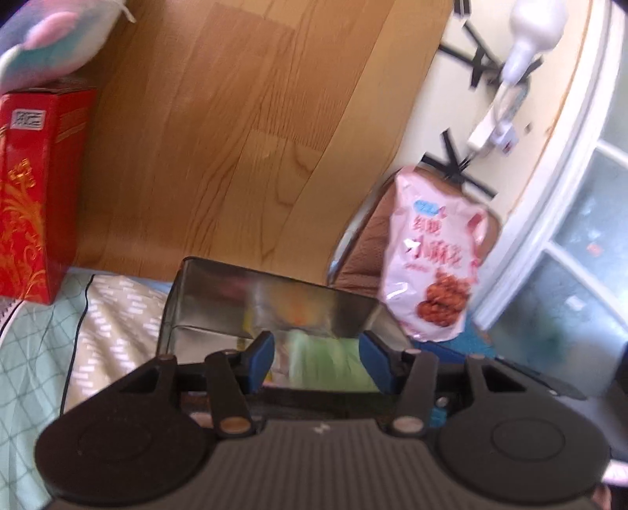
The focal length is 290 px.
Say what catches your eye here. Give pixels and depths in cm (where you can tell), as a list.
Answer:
- bedding [114, 310]: 22.0 cm
- glazed door [589, 220]
- blurred green packet [325, 364]
- pastel plush [51, 43]
- wooden board [235, 136]: 27.1 cm
- open metal box [220, 297]

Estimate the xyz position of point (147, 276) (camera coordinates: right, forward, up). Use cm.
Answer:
(-21.1, 31.1, -0.7)

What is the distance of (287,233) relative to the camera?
0.382 meters

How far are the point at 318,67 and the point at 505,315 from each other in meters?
0.608

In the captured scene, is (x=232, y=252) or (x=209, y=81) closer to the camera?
(x=209, y=81)

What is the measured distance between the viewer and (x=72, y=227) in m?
0.227

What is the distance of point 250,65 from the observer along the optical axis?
228 mm

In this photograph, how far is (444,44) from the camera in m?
0.283

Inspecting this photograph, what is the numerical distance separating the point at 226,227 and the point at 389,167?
0.748ft

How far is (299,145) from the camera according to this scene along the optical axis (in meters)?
0.299

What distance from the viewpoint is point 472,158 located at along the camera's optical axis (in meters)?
0.408

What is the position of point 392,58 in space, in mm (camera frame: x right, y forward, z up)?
(82, 266, 245)

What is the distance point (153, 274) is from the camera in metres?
0.316

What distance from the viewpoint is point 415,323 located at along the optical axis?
15.06 inches

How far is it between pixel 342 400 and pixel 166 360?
0.389 feet

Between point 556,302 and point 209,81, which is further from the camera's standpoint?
point 556,302

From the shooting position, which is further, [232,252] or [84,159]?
[232,252]

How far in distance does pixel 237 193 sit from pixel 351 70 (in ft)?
0.620
